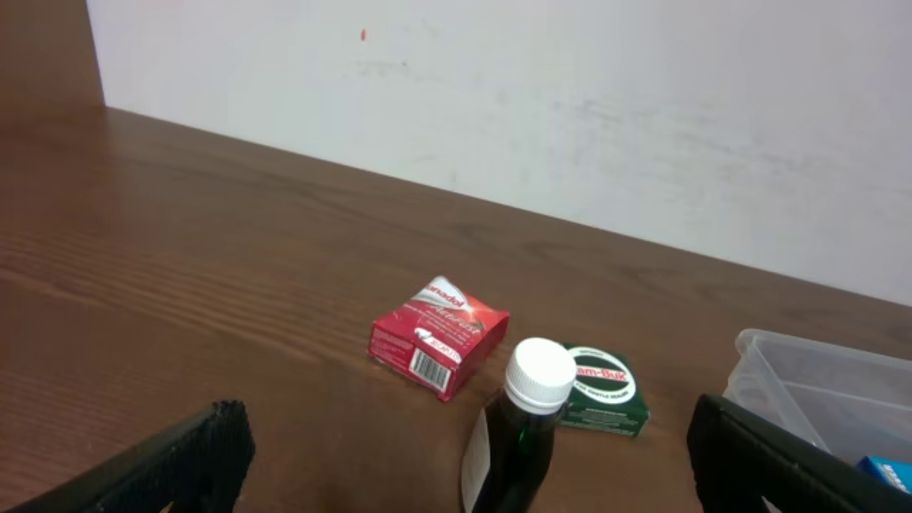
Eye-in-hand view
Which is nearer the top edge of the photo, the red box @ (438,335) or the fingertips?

The red box @ (438,335) is closer to the top edge than the fingertips.

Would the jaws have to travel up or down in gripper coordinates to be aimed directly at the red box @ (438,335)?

In gripper coordinates, the vertical direction toward the red box @ (438,335) is down.

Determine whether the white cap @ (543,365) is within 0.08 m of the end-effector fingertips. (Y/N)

N.

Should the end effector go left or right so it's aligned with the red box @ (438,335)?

For the red box @ (438,335), it's left.

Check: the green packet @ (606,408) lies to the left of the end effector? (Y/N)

N.

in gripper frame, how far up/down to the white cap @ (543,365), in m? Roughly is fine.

The up/down move of the end effector in its own frame that lines it up with the white cap @ (543,365) is 0.06 m down.

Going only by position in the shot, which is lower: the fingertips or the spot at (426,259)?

In the shot, the fingertips appear lower than the spot at (426,259).

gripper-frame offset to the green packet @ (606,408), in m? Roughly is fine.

Move the gripper 0.10 m to the right, 0.16 m down and 0.17 m forward.

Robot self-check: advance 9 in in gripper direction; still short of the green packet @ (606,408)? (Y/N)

N.

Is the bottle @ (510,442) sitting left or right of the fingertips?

From what I can see, right.

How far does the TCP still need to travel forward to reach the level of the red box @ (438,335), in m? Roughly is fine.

It's 0.19 m.

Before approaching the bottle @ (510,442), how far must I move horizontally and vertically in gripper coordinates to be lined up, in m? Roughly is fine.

The sideways and vertical offset from the gripper's axis to the bottle @ (510,442) is 0.02 m to the right and 0.10 m down.

